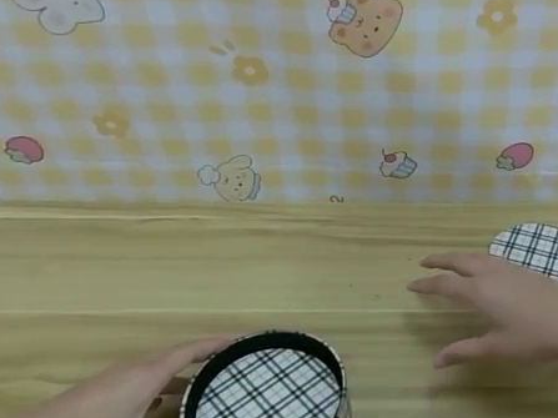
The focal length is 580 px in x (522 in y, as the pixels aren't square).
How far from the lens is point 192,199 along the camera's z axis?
2.241ft

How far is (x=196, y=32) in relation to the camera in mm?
537

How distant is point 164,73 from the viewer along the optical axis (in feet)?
1.89

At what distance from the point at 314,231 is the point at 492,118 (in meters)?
0.23

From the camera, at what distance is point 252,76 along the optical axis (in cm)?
56.1

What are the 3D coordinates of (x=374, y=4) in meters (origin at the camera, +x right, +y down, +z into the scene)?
(0.079, -0.191, 0.475)

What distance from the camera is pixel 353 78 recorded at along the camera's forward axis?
20.99 inches

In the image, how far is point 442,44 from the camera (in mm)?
497

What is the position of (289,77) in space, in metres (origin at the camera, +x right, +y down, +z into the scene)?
(0.010, -0.137, 0.550)

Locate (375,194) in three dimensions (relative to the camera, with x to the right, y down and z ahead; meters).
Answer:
(0.107, -0.018, 0.639)

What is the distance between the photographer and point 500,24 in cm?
47.7

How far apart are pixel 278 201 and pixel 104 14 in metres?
0.27

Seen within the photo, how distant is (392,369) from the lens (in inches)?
19.23

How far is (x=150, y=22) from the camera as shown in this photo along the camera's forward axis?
1.754 feet
